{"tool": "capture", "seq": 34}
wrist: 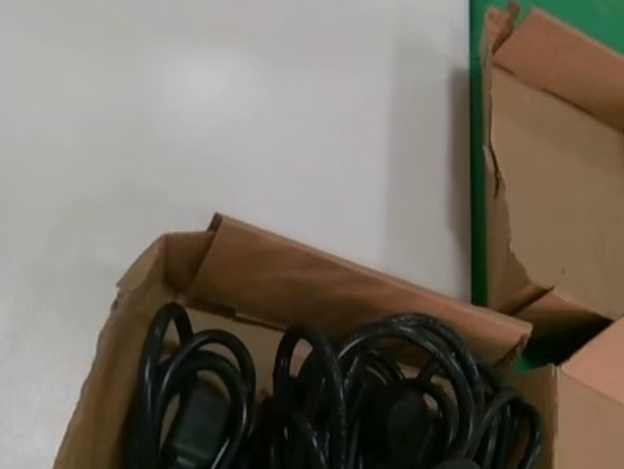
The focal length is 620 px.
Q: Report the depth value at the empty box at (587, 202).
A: 0.466 m
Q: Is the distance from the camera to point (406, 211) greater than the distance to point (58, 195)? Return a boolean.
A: True
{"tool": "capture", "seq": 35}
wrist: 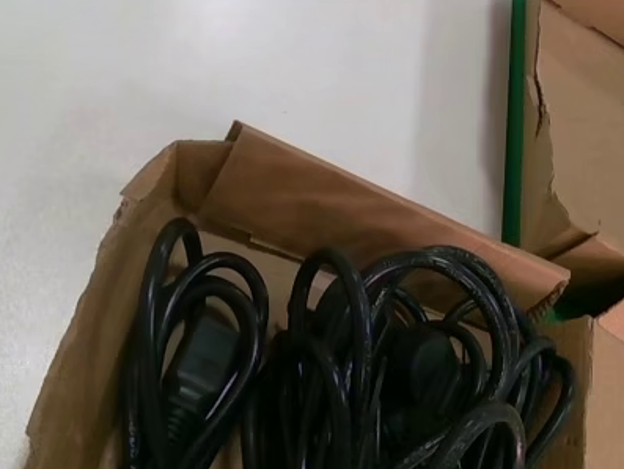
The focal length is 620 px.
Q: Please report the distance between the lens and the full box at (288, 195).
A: 0.267 m
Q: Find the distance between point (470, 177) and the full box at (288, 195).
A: 0.148 m
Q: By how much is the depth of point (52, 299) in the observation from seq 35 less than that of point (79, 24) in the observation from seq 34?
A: 0.128 m
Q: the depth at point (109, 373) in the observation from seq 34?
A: 0.239 m
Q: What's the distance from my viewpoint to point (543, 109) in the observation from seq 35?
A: 0.340 m
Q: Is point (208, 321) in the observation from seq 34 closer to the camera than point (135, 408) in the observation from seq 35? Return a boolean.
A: False
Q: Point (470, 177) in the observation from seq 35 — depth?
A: 0.371 m
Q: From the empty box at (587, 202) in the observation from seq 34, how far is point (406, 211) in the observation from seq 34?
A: 0.163 m
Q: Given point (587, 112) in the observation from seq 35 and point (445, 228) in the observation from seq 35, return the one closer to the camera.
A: Point (445, 228) in the observation from seq 35
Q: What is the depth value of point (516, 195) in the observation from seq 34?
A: 0.437 m
